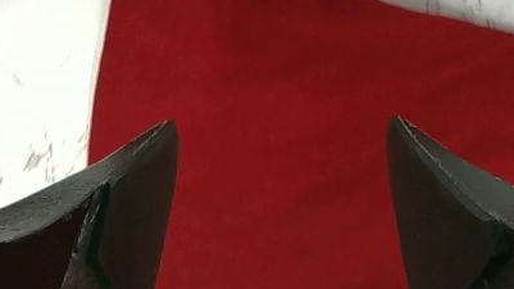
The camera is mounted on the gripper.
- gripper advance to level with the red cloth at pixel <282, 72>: 4.9 centimeters
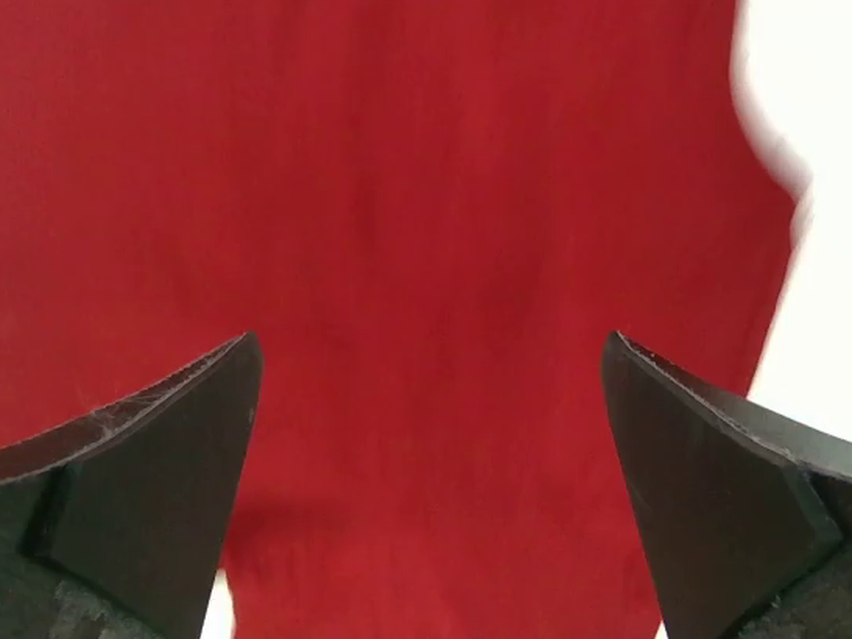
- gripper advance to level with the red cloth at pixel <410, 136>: 15.3 centimeters
